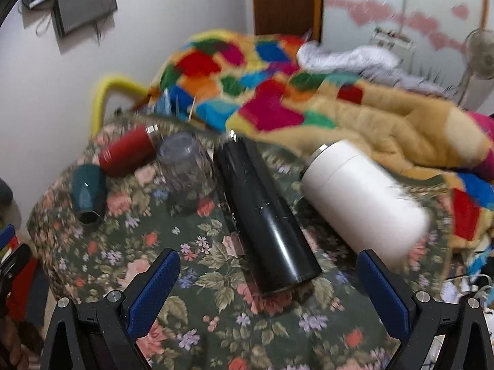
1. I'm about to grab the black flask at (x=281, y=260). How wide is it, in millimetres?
54 mm
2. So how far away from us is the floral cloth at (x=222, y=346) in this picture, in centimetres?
17.5 cm
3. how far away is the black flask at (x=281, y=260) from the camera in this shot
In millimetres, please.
168 mm
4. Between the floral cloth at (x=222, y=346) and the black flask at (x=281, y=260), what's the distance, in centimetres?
12.0 cm
